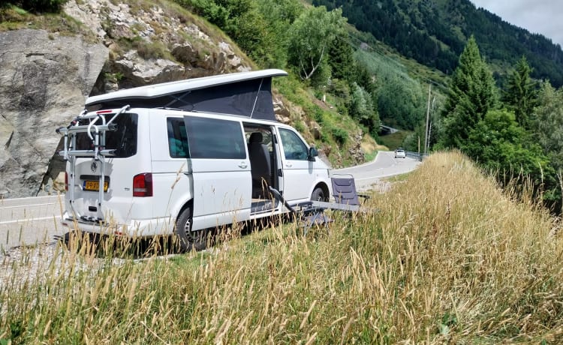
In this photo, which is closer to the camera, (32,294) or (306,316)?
(306,316)

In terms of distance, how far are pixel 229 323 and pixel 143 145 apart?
12.4ft

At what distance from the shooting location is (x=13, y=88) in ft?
37.9

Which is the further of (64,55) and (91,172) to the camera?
(64,55)

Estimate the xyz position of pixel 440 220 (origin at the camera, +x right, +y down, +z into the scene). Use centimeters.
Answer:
(175, 52, 406)

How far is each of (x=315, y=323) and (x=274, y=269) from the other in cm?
41

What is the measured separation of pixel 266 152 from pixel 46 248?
17.5 ft

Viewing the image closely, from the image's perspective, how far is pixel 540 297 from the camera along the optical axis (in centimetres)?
299

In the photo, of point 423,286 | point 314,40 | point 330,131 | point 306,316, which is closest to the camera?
point 306,316

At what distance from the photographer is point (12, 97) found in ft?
37.9

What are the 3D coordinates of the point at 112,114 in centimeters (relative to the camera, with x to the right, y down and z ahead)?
(-235, -81, 512)

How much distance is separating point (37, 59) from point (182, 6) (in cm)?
1129

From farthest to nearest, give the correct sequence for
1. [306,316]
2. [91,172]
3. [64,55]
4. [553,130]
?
[553,130]
[64,55]
[91,172]
[306,316]

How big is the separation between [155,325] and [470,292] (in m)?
2.36

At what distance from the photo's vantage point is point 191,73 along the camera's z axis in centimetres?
1747

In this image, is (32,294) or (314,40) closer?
(32,294)

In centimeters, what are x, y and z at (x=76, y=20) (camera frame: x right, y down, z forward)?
(-767, -570, 1384)

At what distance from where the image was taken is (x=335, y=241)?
3.63 meters

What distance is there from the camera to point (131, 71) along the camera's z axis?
1483 centimetres

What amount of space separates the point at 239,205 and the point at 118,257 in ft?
10.5

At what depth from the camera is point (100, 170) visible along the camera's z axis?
4.90 m

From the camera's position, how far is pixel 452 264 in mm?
3154

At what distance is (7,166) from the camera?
11.0 m
